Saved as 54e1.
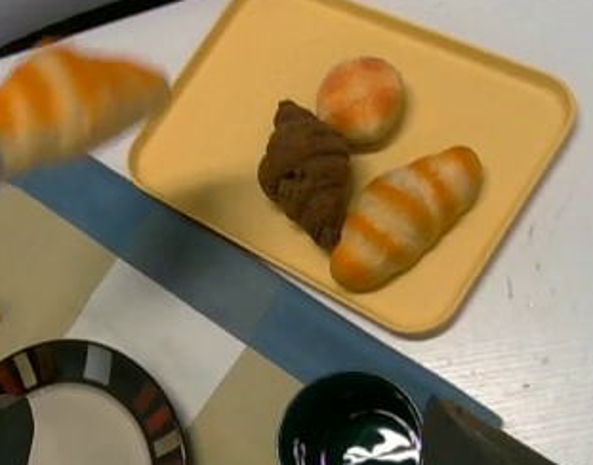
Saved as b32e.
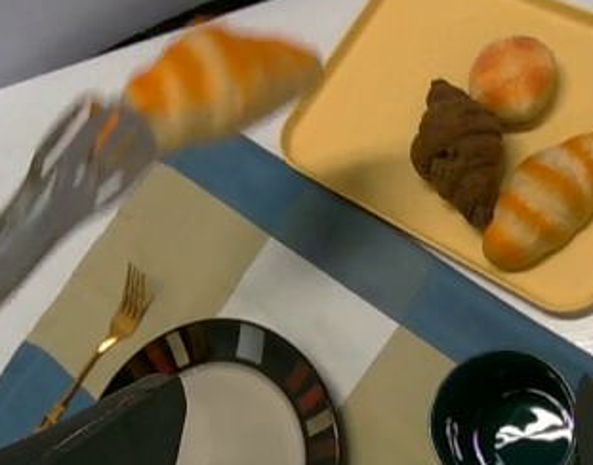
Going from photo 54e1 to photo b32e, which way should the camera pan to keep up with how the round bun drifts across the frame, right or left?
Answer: right
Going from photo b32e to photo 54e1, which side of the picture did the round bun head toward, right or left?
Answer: left
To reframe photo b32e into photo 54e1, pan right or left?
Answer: right
